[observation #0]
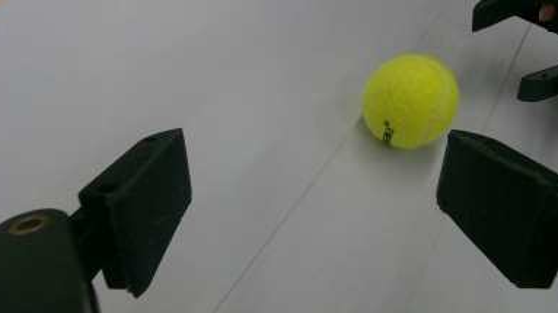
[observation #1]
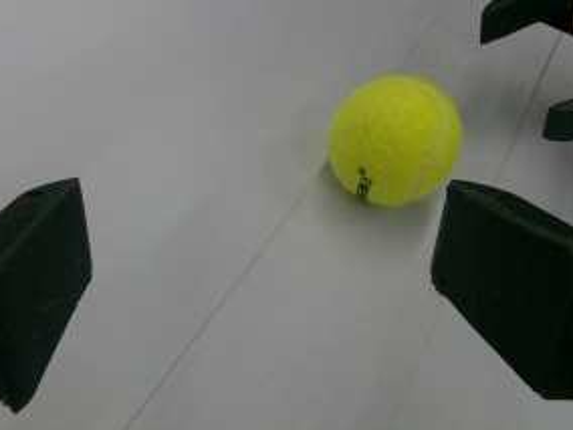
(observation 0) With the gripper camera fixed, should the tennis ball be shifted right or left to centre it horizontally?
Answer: left
